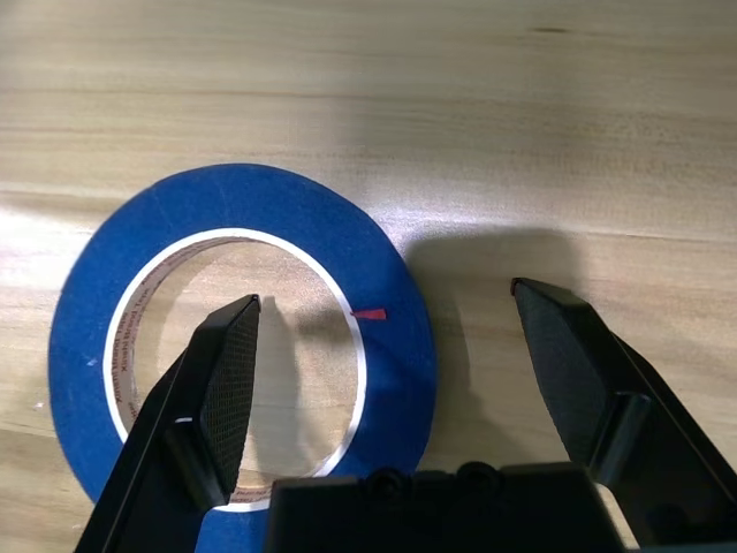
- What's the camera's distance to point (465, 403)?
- 155 mm.
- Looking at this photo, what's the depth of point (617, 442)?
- 83 mm.
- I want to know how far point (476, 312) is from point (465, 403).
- 31 mm.
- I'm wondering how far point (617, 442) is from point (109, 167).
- 189 mm.
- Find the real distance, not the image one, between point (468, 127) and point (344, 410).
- 110 mm.
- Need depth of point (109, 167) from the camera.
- 177 mm.
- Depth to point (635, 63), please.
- 154 mm.
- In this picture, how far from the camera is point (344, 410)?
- 160 mm.
